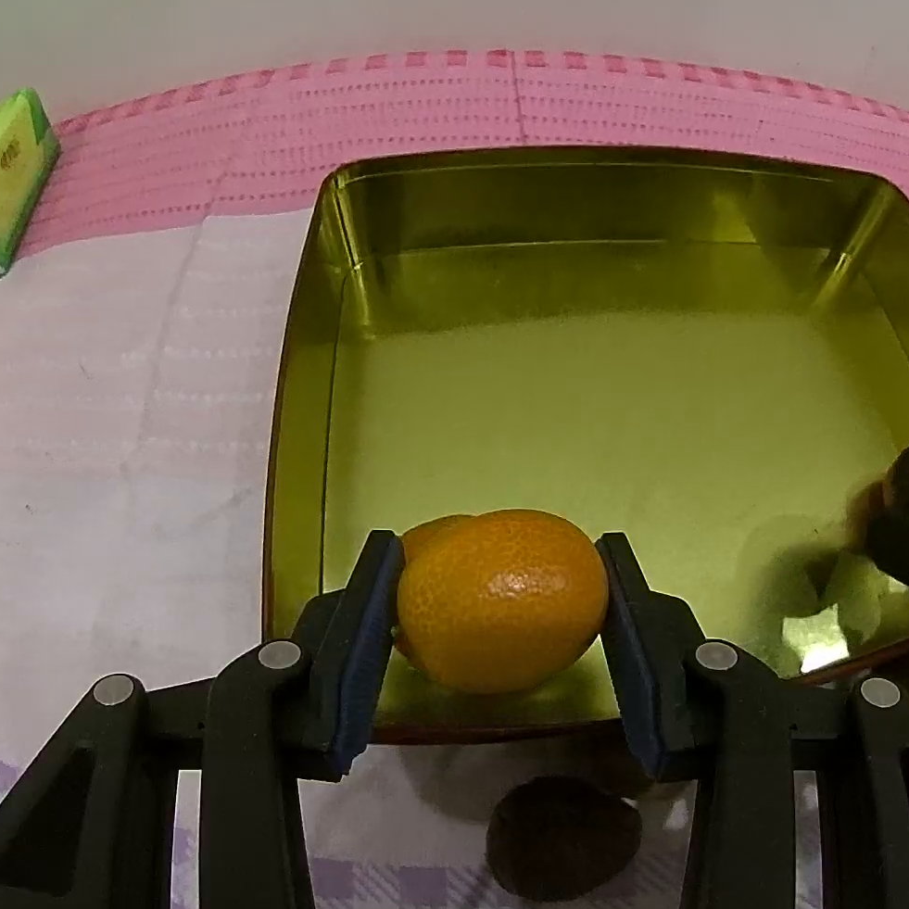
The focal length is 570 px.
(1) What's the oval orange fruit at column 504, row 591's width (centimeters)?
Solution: 3.8 centimeters
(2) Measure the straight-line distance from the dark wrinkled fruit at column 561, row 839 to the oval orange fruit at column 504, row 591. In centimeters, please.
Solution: 6.7 centimeters
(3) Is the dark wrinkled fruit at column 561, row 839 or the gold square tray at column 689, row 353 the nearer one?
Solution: the dark wrinkled fruit
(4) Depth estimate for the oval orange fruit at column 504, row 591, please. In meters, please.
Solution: 0.094 meters
